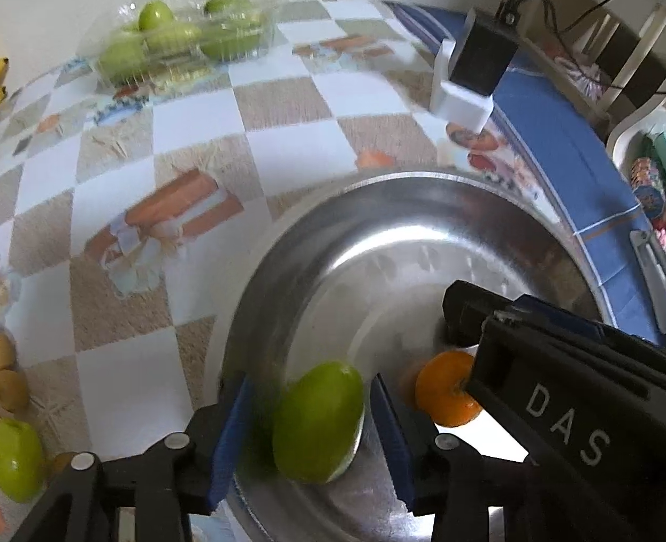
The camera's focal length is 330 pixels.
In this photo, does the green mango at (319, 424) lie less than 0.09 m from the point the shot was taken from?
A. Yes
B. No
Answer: B
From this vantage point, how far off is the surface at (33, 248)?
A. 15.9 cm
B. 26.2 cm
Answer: A
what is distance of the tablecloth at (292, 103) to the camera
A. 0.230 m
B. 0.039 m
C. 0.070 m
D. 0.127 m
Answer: A
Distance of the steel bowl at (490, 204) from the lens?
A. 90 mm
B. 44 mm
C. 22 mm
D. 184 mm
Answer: D
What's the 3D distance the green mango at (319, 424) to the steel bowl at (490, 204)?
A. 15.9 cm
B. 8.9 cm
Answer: A
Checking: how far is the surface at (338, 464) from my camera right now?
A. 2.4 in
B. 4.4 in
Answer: B
